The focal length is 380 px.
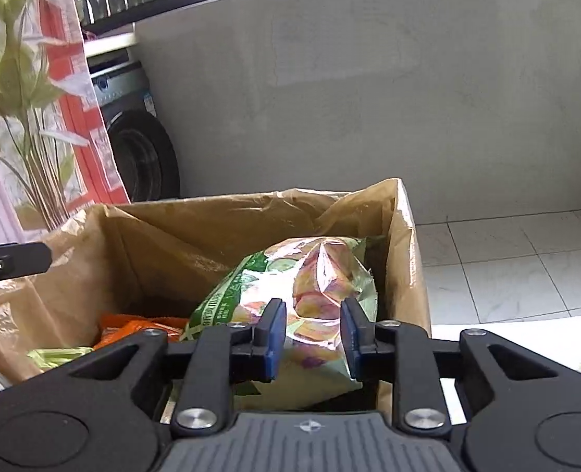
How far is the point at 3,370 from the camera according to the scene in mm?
178

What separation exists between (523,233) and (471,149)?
40.3 centimetres

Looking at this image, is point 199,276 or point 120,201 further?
point 120,201

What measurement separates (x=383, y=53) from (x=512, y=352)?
1.351m

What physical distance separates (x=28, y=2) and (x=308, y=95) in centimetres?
101.0

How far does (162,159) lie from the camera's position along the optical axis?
1.375m

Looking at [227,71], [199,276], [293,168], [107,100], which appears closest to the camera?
[199,276]

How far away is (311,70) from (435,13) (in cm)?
49.2

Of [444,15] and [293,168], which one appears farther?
[293,168]

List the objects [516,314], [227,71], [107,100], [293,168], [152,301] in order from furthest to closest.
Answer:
1. [293,168]
2. [227,71]
3. [107,100]
4. [516,314]
5. [152,301]

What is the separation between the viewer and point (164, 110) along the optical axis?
146.0 cm

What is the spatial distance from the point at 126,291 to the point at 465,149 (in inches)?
52.99

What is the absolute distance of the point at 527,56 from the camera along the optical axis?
43.90 inches

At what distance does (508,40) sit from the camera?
43.35 inches

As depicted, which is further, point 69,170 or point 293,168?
point 293,168

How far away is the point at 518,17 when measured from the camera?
1047mm

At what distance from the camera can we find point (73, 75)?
0.683 metres

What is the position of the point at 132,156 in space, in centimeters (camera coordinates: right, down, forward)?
(-56.0, -27.5, 127.7)

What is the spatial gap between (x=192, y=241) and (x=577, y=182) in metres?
1.646

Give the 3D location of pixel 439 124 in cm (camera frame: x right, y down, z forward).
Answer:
(54.7, -40.8, 132.4)

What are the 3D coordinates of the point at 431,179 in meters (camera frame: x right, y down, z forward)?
(0.551, -0.218, 1.448)

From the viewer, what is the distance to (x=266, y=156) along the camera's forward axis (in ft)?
4.930

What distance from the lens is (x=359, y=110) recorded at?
4.417ft
